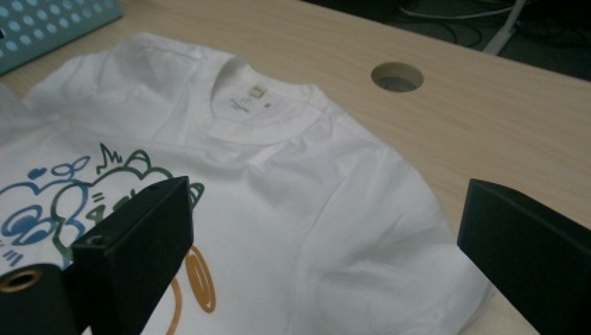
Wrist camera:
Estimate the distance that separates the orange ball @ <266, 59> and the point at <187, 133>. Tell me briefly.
I can't see the orange ball here.
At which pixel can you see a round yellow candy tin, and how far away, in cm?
There isn't a round yellow candy tin in this view.
